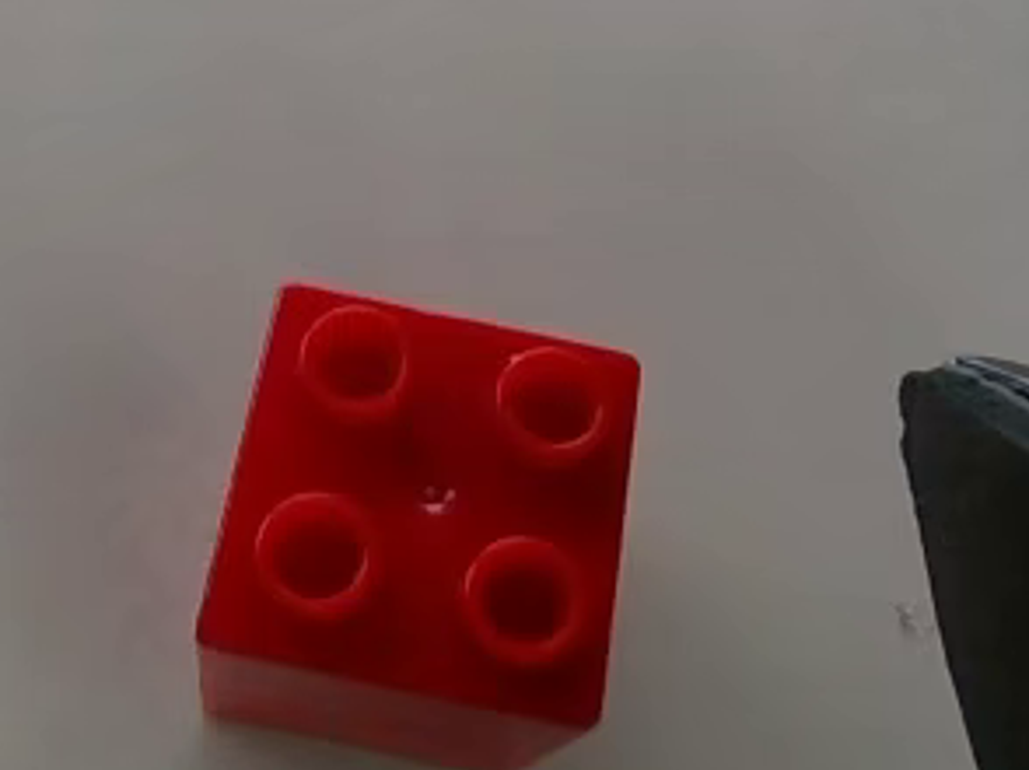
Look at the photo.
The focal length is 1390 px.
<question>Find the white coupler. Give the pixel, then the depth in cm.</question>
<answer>I don't see any white coupler in this image.</answer>
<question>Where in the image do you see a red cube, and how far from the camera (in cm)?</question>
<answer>x=425, y=526, 11 centimetres</answer>
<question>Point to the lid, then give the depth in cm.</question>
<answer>I don't see any lid in this image.</answer>
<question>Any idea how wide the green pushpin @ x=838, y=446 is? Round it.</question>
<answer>I can't spot any green pushpin.</answer>
